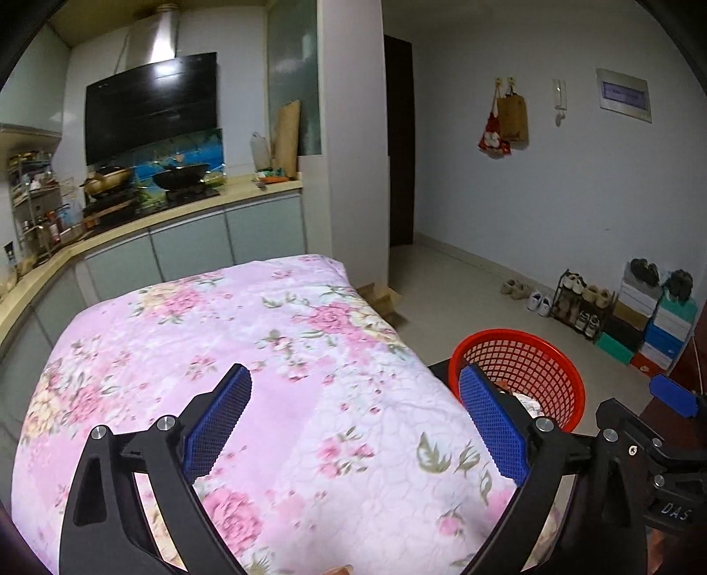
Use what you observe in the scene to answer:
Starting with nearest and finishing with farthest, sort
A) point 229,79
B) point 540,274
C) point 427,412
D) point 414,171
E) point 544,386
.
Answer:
1. point 427,412
2. point 544,386
3. point 229,79
4. point 540,274
5. point 414,171

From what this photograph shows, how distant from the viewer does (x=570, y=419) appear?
22.9 cm

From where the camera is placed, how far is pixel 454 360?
332mm

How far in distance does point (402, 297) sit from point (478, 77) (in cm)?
180.1

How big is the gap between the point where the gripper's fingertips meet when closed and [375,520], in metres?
0.145

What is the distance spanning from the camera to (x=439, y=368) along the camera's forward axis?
1.804ft

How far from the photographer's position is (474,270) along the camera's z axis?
2066mm

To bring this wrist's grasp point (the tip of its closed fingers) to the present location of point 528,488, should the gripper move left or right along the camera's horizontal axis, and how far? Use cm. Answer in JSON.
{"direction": "right", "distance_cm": 4.1}

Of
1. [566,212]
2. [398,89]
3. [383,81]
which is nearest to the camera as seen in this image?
[383,81]

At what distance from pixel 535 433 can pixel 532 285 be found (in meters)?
2.111

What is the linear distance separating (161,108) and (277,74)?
69.6 cm

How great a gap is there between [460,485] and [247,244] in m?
1.255

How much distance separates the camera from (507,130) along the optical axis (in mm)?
1373

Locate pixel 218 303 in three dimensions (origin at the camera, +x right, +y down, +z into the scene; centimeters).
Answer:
(-23.9, 1.7, 44.2)

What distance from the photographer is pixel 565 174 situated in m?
1.234

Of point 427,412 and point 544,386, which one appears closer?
point 427,412

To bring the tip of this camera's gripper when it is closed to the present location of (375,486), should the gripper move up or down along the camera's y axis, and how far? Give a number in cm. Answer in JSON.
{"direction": "down", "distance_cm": 12.5}

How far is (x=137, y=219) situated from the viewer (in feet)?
2.916

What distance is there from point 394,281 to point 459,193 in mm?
961

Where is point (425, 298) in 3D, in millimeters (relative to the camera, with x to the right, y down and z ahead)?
(473, 29, 1737)

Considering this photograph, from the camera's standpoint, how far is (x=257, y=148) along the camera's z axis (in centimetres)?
143.6

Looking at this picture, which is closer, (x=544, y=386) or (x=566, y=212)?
(x=544, y=386)

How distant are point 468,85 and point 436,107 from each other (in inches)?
14.99

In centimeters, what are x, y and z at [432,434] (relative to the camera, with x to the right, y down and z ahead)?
(7.5, 13.3, 22.5)

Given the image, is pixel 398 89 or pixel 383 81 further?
pixel 398 89

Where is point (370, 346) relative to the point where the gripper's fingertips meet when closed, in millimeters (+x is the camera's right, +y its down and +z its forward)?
(23, 32, 209)

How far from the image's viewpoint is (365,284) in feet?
4.475
